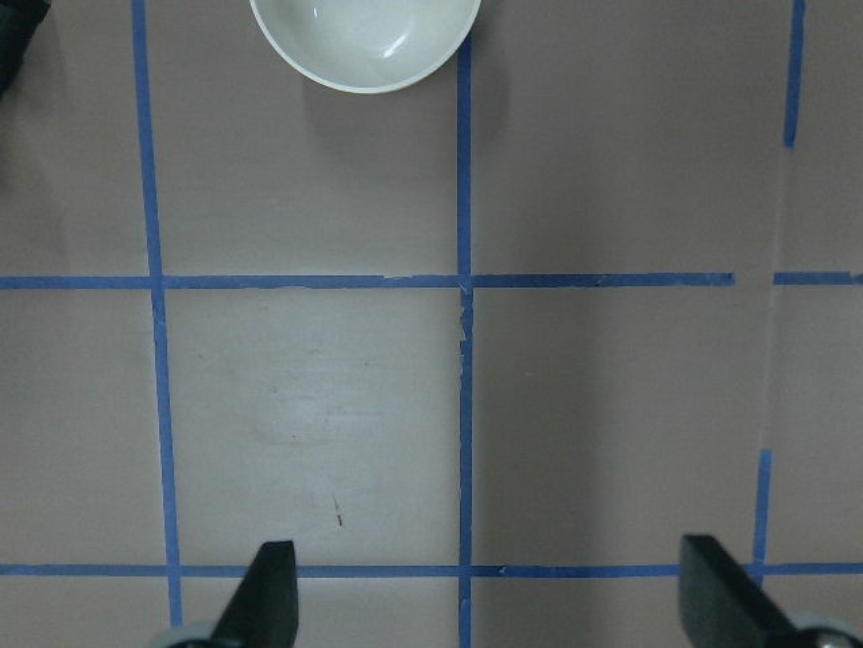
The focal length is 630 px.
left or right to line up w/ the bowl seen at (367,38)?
left
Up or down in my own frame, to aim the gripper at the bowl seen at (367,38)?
up
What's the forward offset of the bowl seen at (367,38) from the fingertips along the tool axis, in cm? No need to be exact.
32
